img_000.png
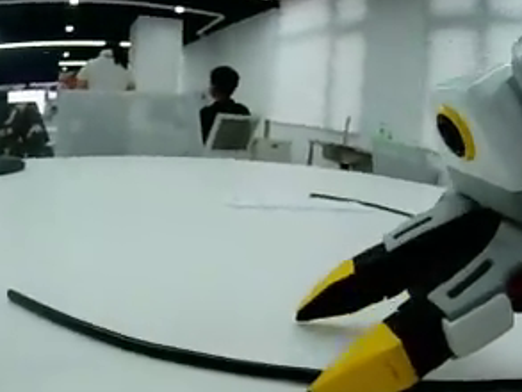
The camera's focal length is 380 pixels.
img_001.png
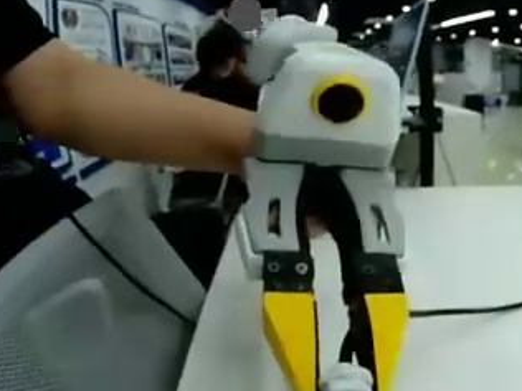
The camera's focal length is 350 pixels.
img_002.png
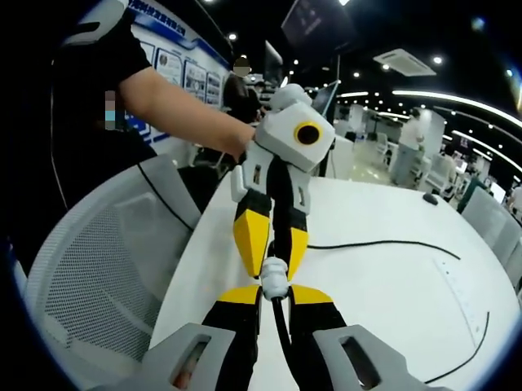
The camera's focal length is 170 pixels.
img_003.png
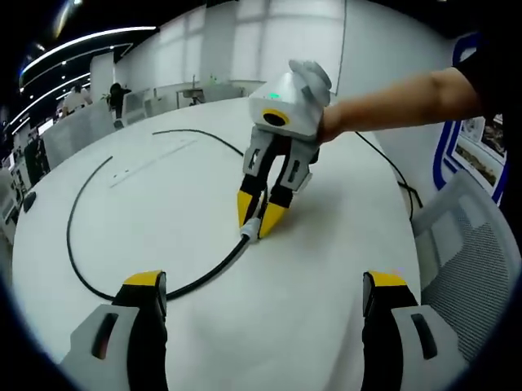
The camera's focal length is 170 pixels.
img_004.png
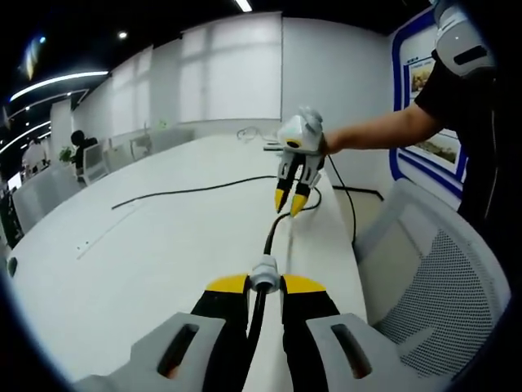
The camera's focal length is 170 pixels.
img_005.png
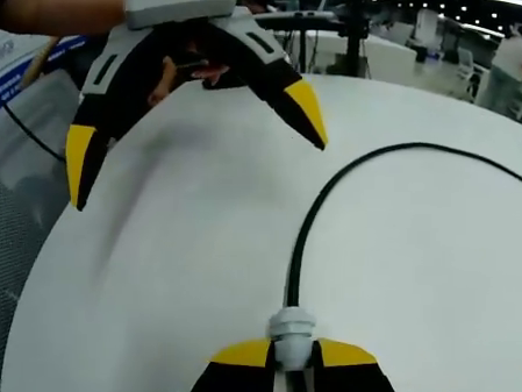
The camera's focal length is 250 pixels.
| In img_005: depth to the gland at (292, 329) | 0.10 meters |
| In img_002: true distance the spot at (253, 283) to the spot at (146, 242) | 0.19 meters |
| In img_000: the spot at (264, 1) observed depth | 4.71 meters |
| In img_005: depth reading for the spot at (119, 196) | 0.22 meters |
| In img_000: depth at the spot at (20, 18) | 4.81 meters |
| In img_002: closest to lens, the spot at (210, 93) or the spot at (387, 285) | the spot at (387, 285) |
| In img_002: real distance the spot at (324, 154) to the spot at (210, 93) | 3.46 meters |
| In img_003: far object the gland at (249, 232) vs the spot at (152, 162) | the spot at (152, 162) |
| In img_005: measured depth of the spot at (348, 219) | 0.17 meters |
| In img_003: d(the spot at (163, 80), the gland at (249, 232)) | 4.22 meters |
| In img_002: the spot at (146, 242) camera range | 0.23 meters |
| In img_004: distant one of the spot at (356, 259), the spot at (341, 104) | the spot at (341, 104) |
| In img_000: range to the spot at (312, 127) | 3.81 meters |
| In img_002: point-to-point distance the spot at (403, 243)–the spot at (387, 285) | 0.16 meters |
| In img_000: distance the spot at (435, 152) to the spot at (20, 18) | 6.06 meters |
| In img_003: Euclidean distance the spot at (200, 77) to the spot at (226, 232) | 3.30 meters |
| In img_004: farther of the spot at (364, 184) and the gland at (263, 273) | the spot at (364, 184) |
